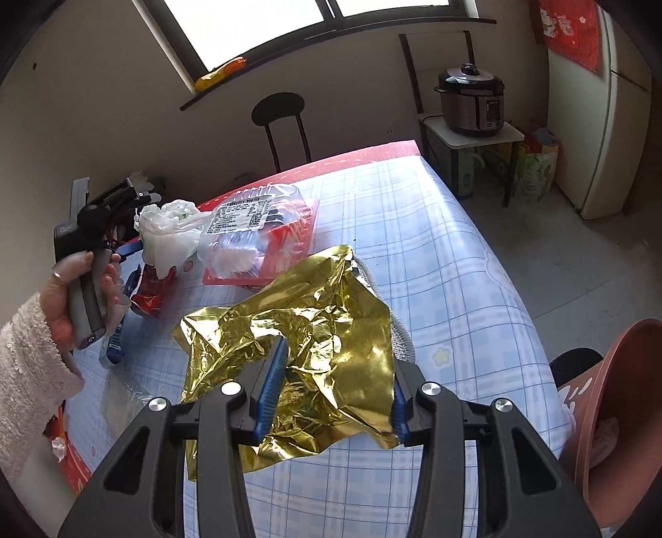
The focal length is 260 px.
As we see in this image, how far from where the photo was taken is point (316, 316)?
0.124 m

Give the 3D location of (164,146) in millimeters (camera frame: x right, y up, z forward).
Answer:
(-862, 674, 999)

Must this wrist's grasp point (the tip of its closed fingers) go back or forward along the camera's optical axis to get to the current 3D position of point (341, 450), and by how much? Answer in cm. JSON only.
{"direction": "forward", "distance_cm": 4.1}

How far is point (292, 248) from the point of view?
26.8 centimetres

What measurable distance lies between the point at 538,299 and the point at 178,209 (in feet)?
3.872

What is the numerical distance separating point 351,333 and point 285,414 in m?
0.047

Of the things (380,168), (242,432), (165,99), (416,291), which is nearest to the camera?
(242,432)

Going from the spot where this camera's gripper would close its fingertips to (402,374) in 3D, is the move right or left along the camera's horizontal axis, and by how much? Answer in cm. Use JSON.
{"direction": "right", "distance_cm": 2.6}

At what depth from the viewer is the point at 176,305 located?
1.127 feet

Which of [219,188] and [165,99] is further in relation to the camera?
[219,188]

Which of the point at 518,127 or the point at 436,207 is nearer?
the point at 436,207

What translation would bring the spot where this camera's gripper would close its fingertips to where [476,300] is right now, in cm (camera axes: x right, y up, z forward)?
(11.5, 1.7, 4.8)

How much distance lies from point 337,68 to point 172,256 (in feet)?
3.449

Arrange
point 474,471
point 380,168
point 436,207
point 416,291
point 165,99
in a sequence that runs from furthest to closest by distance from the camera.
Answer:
point 165,99, point 380,168, point 436,207, point 416,291, point 474,471

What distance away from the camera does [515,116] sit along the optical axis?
0.936m

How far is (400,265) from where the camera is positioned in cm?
24.6

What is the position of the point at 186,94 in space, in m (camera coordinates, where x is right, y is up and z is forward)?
(-0.666, 0.837, 0.818)

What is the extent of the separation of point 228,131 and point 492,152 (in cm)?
134.5

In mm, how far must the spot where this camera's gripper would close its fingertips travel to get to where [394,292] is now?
121

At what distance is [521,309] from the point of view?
0.165 metres

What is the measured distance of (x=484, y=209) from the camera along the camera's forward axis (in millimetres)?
1091

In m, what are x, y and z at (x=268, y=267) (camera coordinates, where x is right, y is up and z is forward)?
(-0.065, 0.009, 0.266)

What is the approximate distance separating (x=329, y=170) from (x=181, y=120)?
1.069 meters

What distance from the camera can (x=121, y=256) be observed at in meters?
0.298

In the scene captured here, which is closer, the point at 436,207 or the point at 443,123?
the point at 436,207

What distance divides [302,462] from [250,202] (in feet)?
0.872

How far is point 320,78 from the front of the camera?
2.856 feet
